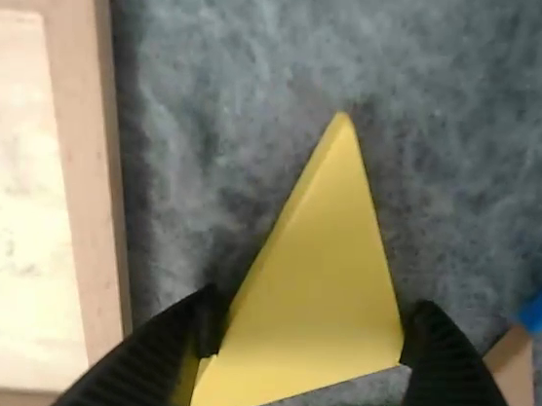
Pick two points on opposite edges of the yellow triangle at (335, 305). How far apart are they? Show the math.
Physical size ≈ 4.4 cm
Edge pixels: (255, 262), (402, 342)
Apparent size = √((402 - 255)² + (342 - 262)²) = 167 px
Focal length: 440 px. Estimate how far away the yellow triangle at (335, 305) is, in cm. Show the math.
Depth = focal length · physical size / apparent size = 440 · 4.4 / 167 = 11.6 cm
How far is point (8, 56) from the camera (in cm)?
9.1
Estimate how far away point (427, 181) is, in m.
0.101
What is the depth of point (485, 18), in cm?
8.6
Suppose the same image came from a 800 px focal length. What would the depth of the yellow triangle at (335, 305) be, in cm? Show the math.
Depth = focal length · physical size / apparent size = 800 · 4.4 / 167 = 21.1 cm
